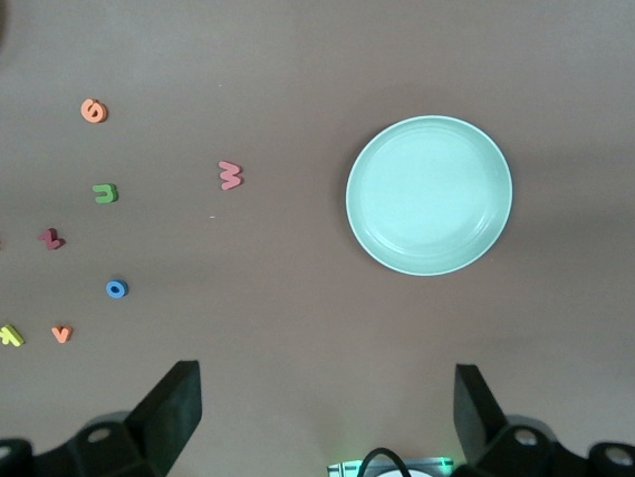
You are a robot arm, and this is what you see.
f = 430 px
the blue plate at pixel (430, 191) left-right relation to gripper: Right.
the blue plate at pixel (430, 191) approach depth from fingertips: 0.376 m.
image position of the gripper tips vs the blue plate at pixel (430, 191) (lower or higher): Lower.
